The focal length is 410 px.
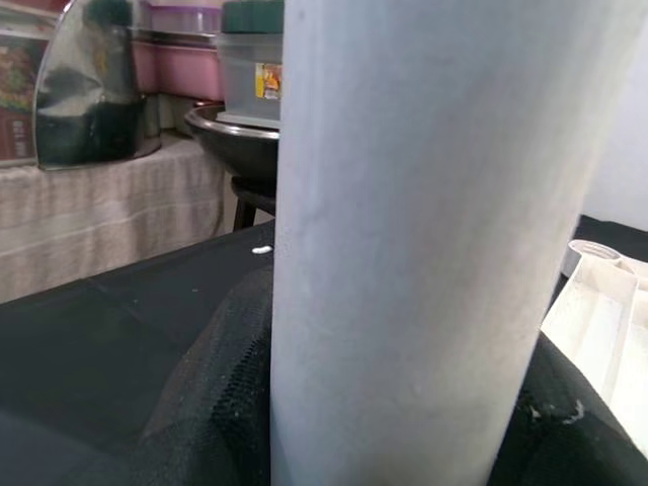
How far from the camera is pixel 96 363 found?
25.3cm

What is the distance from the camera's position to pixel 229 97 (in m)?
0.74

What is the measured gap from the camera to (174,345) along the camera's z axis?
277 mm

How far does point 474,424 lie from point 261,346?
32 millimetres

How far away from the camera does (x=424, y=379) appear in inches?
2.07

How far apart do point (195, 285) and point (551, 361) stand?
1.038 feet

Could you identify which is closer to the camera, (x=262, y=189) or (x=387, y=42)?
(x=387, y=42)

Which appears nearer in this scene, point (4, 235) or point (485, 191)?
point (485, 191)

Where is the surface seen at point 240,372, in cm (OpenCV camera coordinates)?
(-1.2, 2.0, 6.1)

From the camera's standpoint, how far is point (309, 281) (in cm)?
5.4

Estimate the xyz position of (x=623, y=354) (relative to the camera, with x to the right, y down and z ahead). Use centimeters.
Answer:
(21.5, 8.4, 29.3)

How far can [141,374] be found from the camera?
250mm

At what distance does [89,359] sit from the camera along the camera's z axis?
25.5 centimetres

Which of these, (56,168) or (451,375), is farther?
(56,168)

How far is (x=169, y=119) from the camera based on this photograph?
0.91 meters

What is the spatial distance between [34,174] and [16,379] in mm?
472

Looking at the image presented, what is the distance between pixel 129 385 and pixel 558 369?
24.3 cm
